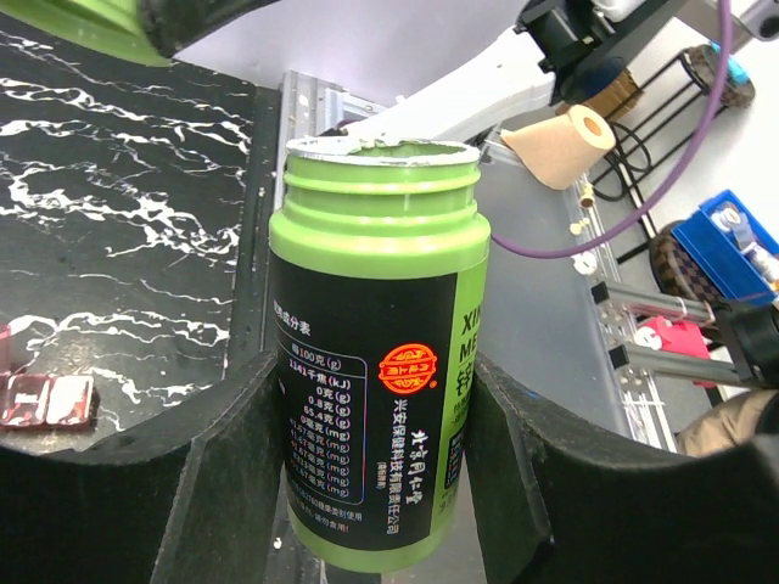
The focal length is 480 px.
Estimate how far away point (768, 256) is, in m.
1.048
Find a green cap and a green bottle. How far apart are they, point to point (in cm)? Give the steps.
Green cap: pixel (104, 24), depth ≈ 10.2 cm
Green bottle: pixel (380, 236), depth ≈ 8.7 cm
Offset across the image ≈ 7.7 cm
Depth offset = 10.2 - 8.7 = 1.5 cm
Straight-line distance = sqrt(offset across the image^2 + depth offset^2) = sqrt(7.7^2 + 1.5^2) = 7.8 cm
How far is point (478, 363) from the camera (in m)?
0.120
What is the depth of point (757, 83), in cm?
204.0
